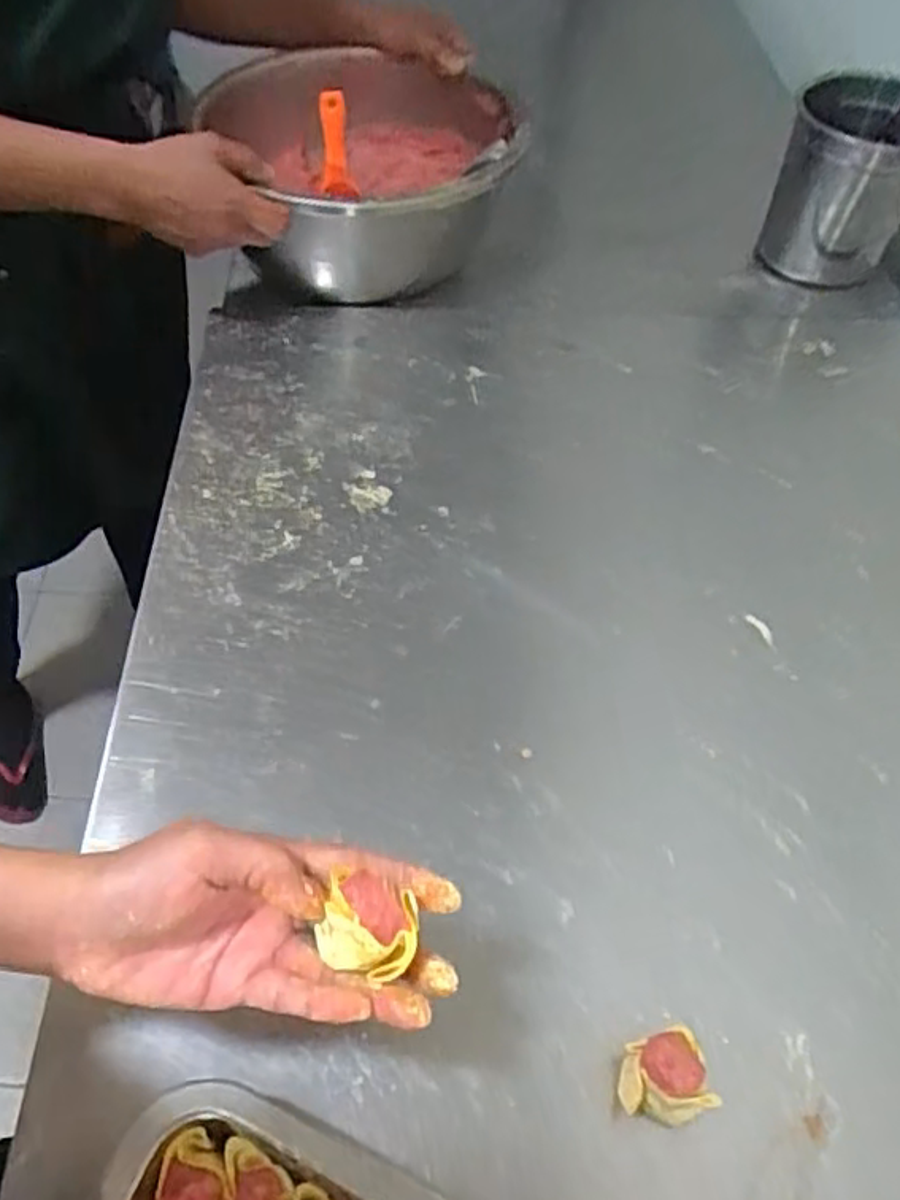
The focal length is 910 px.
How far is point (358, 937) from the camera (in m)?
0.34
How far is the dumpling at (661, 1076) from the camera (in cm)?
41.5
